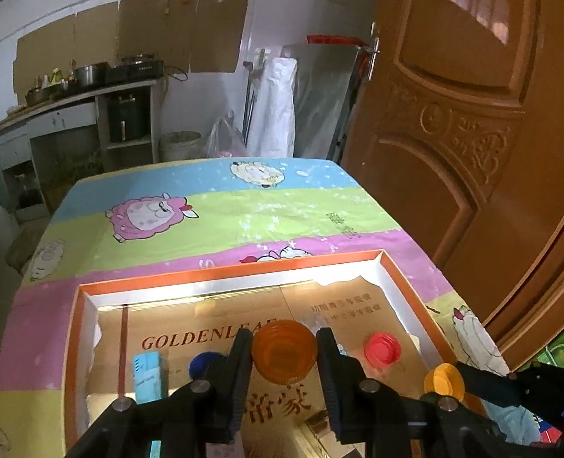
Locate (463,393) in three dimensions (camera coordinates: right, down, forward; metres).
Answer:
(0.116, 0.098, 0.113)

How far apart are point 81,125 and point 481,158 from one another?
1697 mm

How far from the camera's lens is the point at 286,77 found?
1.114 m

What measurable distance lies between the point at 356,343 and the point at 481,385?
0.113 metres

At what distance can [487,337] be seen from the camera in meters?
0.222

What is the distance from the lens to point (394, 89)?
2.320 ft

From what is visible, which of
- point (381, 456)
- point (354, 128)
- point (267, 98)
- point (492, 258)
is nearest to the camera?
point (381, 456)

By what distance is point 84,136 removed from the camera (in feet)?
3.981

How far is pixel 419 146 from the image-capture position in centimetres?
64.0

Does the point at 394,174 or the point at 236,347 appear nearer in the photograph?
the point at 236,347

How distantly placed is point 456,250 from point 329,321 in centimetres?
49.7

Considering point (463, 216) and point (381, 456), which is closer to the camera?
point (381, 456)

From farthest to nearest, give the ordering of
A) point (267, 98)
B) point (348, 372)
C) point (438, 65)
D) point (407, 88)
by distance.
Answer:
point (267, 98)
point (407, 88)
point (438, 65)
point (348, 372)

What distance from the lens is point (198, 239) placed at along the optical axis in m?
0.287

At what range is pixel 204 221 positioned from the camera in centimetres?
31.4

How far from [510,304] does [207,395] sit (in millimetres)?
637

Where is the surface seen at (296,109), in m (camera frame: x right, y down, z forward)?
(0.087, -0.744, 1.516)

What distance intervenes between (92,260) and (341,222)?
1.047 feet

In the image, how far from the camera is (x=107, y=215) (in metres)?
0.308

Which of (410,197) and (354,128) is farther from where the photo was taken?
(354,128)

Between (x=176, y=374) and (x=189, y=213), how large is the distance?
0.213 metres

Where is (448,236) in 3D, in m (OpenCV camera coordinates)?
(0.410, 0.004, 0.560)

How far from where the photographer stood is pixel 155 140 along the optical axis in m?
1.345
